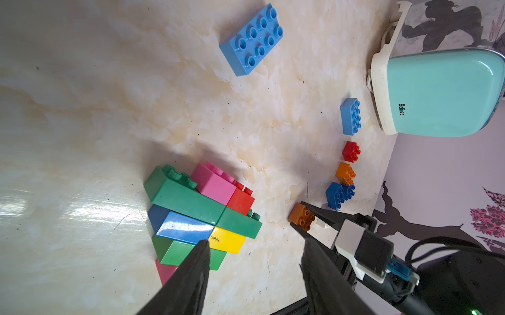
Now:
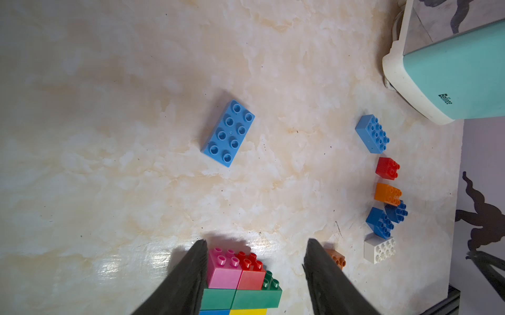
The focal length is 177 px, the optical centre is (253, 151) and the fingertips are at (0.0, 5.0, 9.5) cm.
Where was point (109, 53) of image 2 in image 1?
out of view
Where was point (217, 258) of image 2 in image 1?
[213, 168]
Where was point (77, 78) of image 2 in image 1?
out of view
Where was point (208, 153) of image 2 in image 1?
[232, 47]
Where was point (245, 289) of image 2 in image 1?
[233, 208]
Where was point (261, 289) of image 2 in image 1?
[246, 215]
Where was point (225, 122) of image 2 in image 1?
[259, 22]
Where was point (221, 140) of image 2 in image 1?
[251, 38]
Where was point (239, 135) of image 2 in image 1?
[266, 45]
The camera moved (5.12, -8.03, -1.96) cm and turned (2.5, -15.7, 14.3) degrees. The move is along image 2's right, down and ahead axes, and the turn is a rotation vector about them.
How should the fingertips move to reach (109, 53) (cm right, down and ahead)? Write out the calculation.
Same point in image 1: out of view, so can't triangulate
Estimated depth ≈ 15.5 cm
Right of the camera ≈ -12.7 cm
Down from the camera ≈ -8.1 cm
From the fingertips = (right, down, depth) − fingertips = (-12.7, -8.1, 15.5) − (0.0, 5.0, 9.5) = (-12.7, -13.1, 6.0) cm
Between the fingers? no
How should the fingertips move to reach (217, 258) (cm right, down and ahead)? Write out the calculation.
Same point in image 1: (213, 168)
Lens distortion: small
Without the rotation = (213, 168) rotated by (-2.5, 15.7, -14.3) degrees = (268, 179)
Disparity in y = 179 − 258 = -79 px
Pixels from centre = 179 − 151 = 28 px
Depth = (focal length × move down − pixels from centre × move ahead) / disparity = (177 × (-8.03) − 28 × (-1.96)) / (-79) = (-1421.31 − (-54.88)) / (-79) = -1366.43 / (-79) = 17.3 cm
Right of the camera ≈ -3.6 cm
Down from the camera ≈ 9.9 cm
From the fingertips = (right, down, depth) − fingertips = (-3.6, 9.9, 17.3) − (0.0, 5.0, 9.5) = (-3.6, 4.9, 7.8) cm
Between the fingers? no
